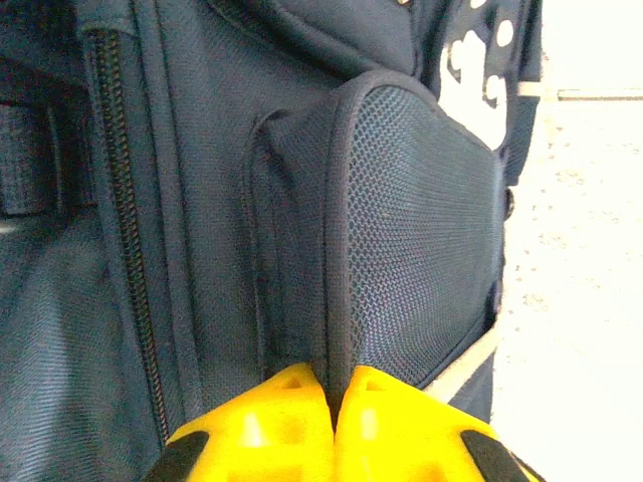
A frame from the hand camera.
Query: Between the spot at x=573, y=244 and the spot at x=402, y=368, which is further from where the shot was taken?
1: the spot at x=402, y=368
2: the spot at x=573, y=244
Result: 2: the spot at x=573, y=244
Query: What's the range from the camera to the spot at x=626, y=217?
1: 90.6 cm
2: 131.6 cm
3: 62.4 cm
Result: 3: 62.4 cm
Query: Need to know the nearer one: the spot at x=307, y=89 or the spot at x=552, y=208.
1: the spot at x=552, y=208
2: the spot at x=307, y=89
Result: 2: the spot at x=307, y=89
Query: does the spot at x=618, y=399 sit further than 90 cm away from the lens
1: No
2: Yes
Result: 1: No
Query: dist the spot at x=552, y=208 to the spot at x=618, y=399?
1: 32.1 cm
2: 19.5 cm
3: 11.8 cm
4: 7.2 cm
Result: 1: 32.1 cm
Query: How far into the scene is the spot at x=202, y=128, counting from the camera?
1: 9.9 cm
2: 77.3 cm
3: 38.9 cm
4: 19.6 cm
Result: 1: 9.9 cm
